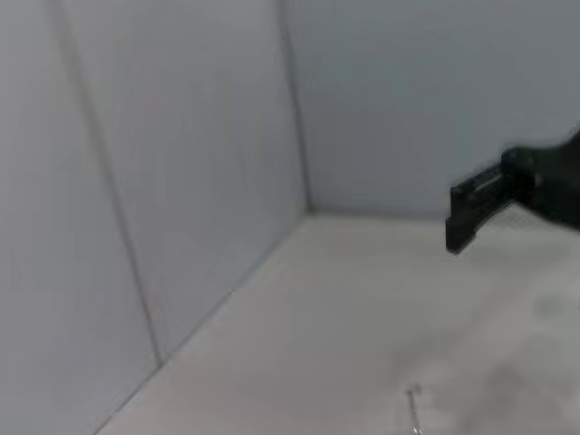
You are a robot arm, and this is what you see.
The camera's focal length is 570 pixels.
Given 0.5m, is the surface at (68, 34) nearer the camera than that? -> yes
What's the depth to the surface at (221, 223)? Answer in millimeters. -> 641mm
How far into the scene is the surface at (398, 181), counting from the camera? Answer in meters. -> 0.776m
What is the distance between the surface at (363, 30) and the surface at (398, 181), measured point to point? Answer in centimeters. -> 20.3cm
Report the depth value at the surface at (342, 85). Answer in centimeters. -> 74.4cm
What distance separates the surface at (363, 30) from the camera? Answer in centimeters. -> 70.3cm
